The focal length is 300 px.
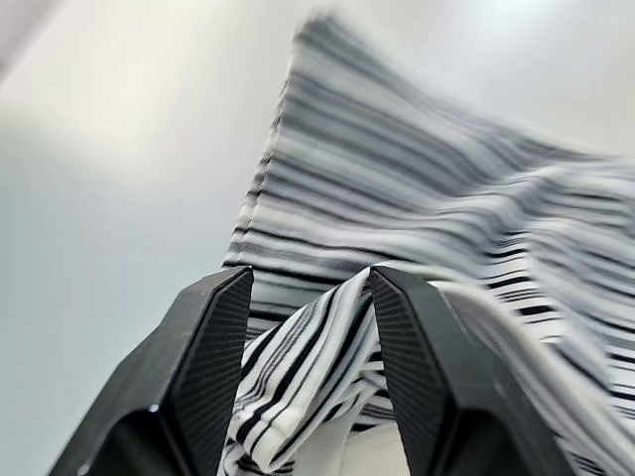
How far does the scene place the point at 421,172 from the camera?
0.588 feet

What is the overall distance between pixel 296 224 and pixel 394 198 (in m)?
0.060

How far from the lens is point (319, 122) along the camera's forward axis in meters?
0.175

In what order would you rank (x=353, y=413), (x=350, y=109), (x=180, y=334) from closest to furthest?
1. (x=180, y=334)
2. (x=353, y=413)
3. (x=350, y=109)

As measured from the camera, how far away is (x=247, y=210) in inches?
6.23

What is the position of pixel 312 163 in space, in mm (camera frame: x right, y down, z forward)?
(-2, -53, 172)

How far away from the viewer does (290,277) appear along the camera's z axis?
0.477ft

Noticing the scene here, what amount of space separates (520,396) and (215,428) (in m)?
0.063

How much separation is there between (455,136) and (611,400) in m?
0.162

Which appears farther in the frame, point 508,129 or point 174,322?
point 508,129

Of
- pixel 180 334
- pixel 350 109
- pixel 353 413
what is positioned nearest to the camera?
pixel 180 334

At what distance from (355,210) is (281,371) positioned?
9.5cm

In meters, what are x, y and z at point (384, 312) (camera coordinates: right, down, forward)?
(0.020, 0.016, 0.086)

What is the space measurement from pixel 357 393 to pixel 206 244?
0.098 metres

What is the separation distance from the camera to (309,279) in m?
0.145

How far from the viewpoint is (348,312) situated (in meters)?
0.119

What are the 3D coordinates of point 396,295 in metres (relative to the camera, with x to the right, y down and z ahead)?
(0.020, 0.010, 0.076)

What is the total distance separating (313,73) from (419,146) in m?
0.077

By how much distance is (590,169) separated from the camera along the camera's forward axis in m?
0.192

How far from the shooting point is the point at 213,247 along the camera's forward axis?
0.150 metres

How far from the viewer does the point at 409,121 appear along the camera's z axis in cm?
18.3

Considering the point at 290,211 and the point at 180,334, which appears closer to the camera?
the point at 180,334
